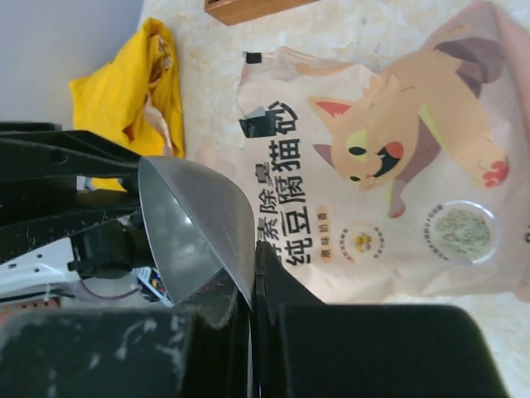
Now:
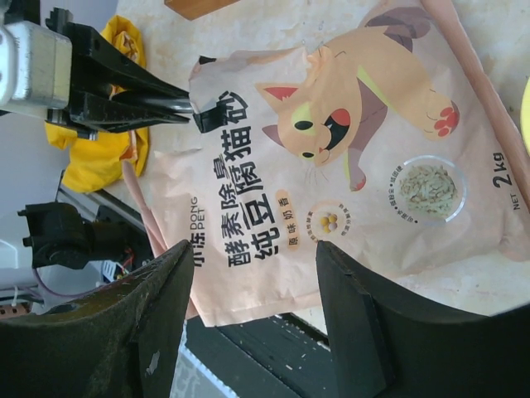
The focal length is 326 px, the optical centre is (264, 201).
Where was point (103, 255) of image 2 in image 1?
[141, 263]
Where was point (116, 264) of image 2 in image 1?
[151, 269]
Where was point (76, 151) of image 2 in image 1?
hidden
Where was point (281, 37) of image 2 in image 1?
[331, 56]
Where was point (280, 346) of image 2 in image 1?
hidden
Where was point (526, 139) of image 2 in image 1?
out of view
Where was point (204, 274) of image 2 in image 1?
hidden
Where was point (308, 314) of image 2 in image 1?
hidden
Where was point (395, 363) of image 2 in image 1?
on the gripper
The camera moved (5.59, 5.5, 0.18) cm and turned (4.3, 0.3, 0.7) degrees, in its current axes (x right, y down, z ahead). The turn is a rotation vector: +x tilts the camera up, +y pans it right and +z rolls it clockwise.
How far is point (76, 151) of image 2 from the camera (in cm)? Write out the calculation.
In image 1: hidden, so can't triangulate
Depth ≈ 62.8 cm
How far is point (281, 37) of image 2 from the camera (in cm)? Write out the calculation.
In image 1: (331, 56)
Lens distortion: small
Without the rotation = (331, 56) rotated by (-4.3, -0.3, -0.7) degrees = (326, 84)
Shift in y = 84 - 37 = 47 px
Pixels from centre = 84 - 201 = -117 px
Depth = (focal length × move down - pixels from centre × move ahead) / shift = (326 × 5.5 - (-117) × 0.18) / 47 = (1793 - (-21.06)) / 47 = 1814.06 / 47 = 38.6 cm
